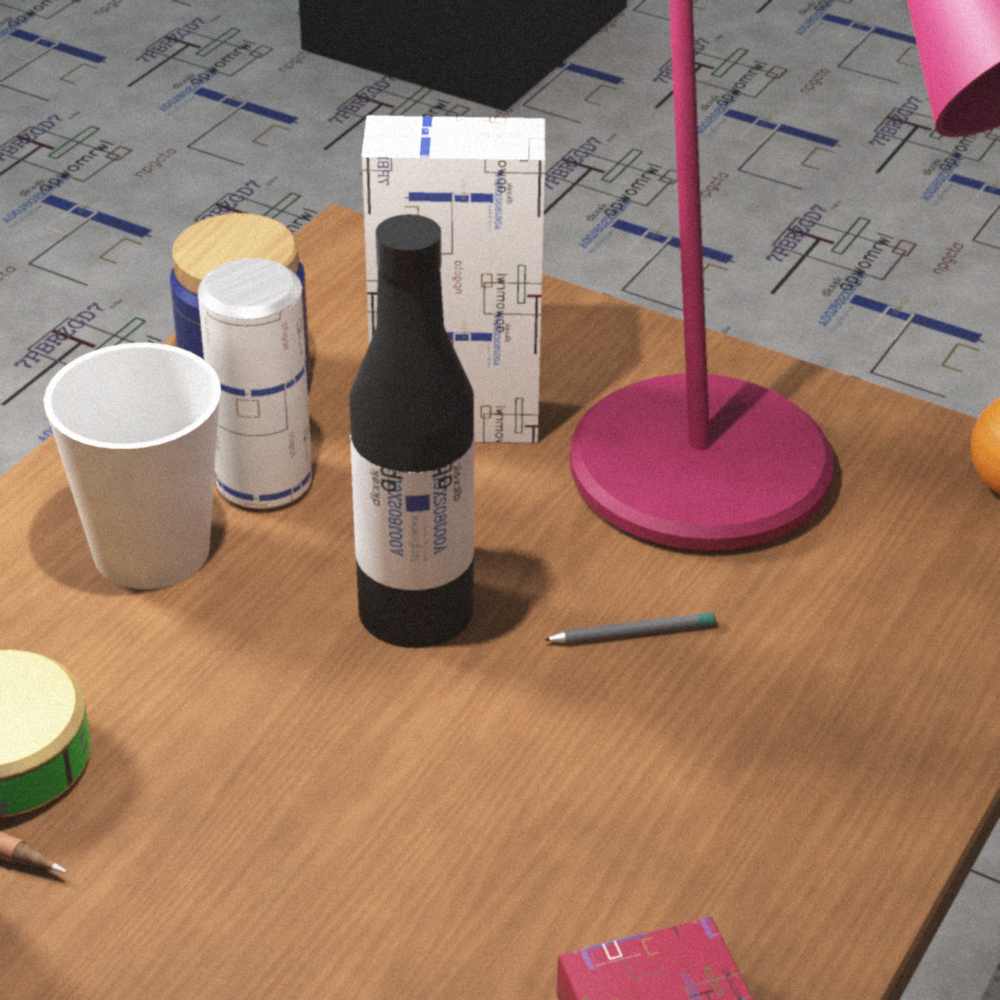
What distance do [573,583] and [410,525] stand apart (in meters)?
0.127

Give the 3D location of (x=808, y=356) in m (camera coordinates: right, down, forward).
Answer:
(0.354, -0.165, 2.536)

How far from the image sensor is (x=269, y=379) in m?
1.149

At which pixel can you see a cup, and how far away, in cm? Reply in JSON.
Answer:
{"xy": [140, 483], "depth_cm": 110.0}

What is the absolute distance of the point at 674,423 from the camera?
124.2 centimetres

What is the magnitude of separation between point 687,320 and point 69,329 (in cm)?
150.6

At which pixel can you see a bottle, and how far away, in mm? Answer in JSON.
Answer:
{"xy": [412, 452], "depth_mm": 1044}

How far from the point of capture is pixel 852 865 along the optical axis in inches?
40.03

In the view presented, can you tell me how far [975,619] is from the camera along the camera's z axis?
1.146m

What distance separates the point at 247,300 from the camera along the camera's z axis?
112.8 centimetres

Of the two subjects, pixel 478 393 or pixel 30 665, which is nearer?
pixel 30 665

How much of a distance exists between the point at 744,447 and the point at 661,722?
20.4 centimetres

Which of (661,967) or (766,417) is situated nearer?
(661,967)

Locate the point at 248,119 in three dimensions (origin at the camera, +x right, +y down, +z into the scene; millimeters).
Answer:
(-334, -505, 2936)

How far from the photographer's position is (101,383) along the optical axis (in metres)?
1.150

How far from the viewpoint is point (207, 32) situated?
3121mm

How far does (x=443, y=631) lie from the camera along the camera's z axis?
1.123 metres

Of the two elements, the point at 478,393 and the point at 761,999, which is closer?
the point at 761,999

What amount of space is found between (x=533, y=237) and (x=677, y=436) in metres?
0.147
